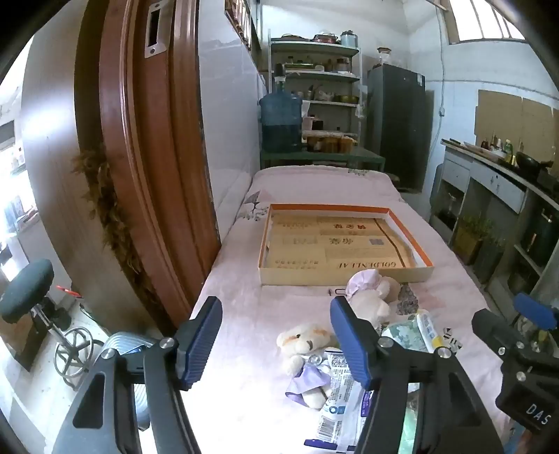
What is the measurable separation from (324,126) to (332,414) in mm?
2597

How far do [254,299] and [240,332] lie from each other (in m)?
0.06

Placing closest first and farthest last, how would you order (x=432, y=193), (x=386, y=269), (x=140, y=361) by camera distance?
(x=140, y=361) → (x=386, y=269) → (x=432, y=193)

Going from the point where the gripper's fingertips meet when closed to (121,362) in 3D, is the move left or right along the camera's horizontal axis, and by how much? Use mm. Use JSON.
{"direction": "left", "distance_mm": 63}

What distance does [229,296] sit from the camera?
0.31 metres

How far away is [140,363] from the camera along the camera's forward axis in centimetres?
6.2

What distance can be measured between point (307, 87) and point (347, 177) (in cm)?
193.7

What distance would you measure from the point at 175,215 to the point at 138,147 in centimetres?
11.8

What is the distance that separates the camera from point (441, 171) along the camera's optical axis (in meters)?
1.25

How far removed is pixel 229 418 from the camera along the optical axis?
0.16 meters

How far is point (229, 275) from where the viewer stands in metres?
0.34

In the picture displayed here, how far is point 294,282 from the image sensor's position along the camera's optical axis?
316 millimetres

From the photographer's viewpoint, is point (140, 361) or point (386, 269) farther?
point (386, 269)

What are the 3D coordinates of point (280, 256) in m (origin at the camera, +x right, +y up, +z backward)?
(0.004, -0.024, -0.379)

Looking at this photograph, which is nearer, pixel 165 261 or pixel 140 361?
pixel 140 361

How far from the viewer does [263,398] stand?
180 millimetres

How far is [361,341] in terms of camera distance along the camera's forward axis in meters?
0.07

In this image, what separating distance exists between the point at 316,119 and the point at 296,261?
2162 millimetres

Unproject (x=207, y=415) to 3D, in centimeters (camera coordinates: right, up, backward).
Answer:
(-7.3, -17.9, -16.0)

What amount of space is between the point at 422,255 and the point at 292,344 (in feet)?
0.95

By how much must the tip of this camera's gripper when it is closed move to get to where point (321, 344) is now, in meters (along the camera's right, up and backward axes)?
(0.047, -0.074, -0.077)

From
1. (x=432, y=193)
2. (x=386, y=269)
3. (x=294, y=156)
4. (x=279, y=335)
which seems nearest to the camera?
(x=279, y=335)

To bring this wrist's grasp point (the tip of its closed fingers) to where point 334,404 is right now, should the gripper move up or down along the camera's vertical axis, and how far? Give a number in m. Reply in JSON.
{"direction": "down", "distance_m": 0.108}

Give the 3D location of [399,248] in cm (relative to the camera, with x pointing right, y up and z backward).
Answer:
(24.2, -1.0, -37.8)

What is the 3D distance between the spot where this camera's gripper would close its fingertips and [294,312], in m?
0.16

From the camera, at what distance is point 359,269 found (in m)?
0.30

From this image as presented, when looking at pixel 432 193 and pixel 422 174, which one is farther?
pixel 422 174
